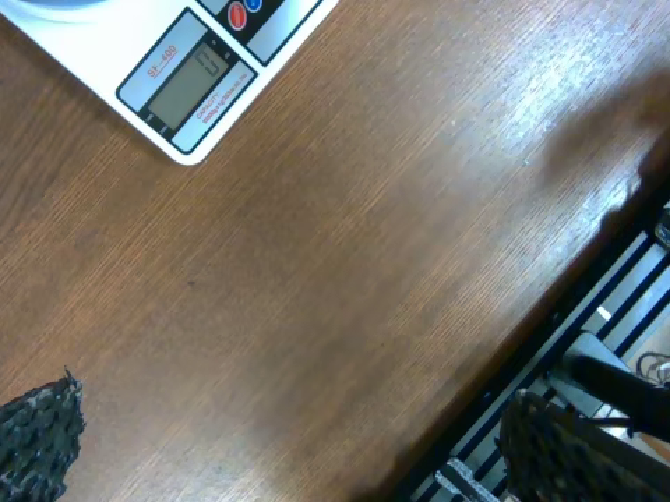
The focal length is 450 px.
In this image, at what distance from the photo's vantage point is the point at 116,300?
0.29 metres

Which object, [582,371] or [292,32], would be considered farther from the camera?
[582,371]

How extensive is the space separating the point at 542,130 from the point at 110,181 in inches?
11.76

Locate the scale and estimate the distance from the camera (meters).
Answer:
(194, 84), 0.268 meters

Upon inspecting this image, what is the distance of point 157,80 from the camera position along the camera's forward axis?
26.2 cm

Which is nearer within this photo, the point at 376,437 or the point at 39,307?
the point at 39,307

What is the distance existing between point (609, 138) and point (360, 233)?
197 mm

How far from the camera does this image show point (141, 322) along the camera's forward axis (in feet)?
0.96

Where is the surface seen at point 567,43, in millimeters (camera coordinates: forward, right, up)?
(330, 163, 146)

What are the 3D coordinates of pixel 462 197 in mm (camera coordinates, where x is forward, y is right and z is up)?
(327, 89, 38)

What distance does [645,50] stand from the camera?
34.1 cm

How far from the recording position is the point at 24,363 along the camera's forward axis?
282mm

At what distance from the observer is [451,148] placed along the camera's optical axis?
12.66 inches

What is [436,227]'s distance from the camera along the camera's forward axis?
0.33 metres

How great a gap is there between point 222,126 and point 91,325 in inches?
6.19

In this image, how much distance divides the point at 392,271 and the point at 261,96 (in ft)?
0.49

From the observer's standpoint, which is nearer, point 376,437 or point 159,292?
point 159,292

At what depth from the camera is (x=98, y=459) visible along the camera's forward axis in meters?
0.30
